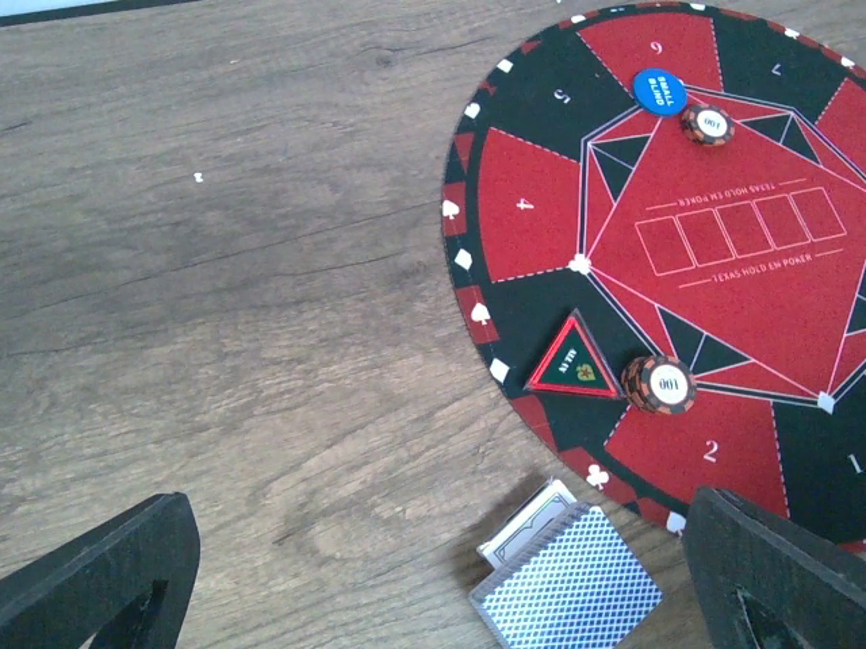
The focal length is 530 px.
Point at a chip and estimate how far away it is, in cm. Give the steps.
Position in the image: (708, 125)
Endpoints: (682, 125), (732, 125)
Size in the image = 732 - 682 = 50 px
Physical size ≈ 4.3 cm
Distance = focal length × physical size / size in the image = 530 × 4.3 / 50 = 45.6 cm
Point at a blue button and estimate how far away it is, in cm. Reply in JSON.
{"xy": [659, 91], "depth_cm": 45.6}
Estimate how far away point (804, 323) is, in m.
0.405
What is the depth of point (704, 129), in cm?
44.0
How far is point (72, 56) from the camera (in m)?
0.398
